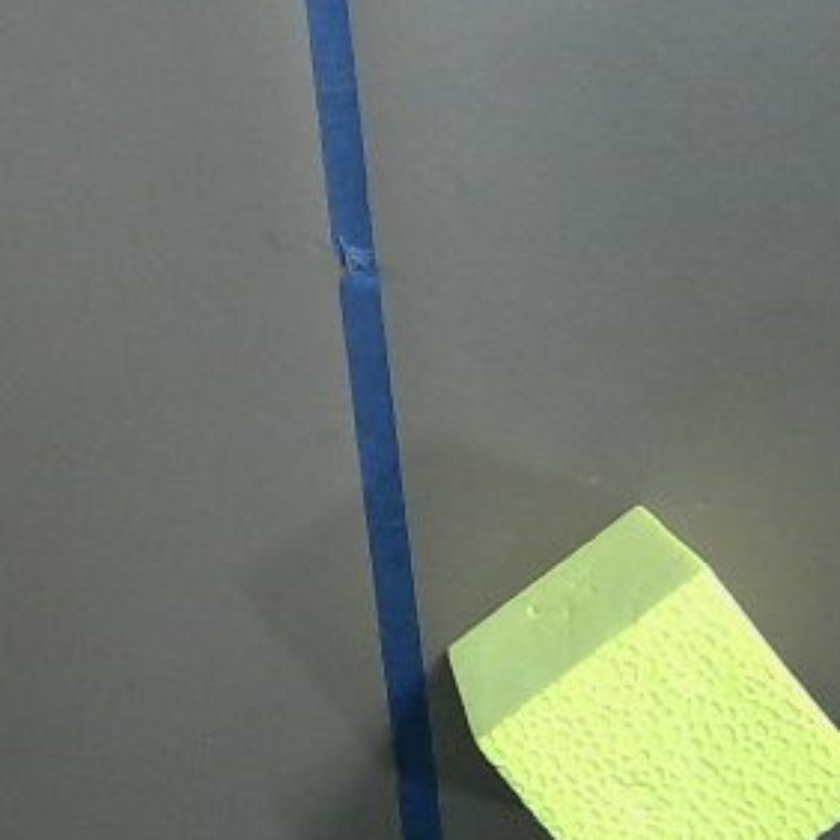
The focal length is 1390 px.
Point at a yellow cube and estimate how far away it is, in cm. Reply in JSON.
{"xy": [665, 728], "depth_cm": 27.9}
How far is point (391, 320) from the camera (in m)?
0.33
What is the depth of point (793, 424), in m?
0.33
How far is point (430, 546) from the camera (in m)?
0.34
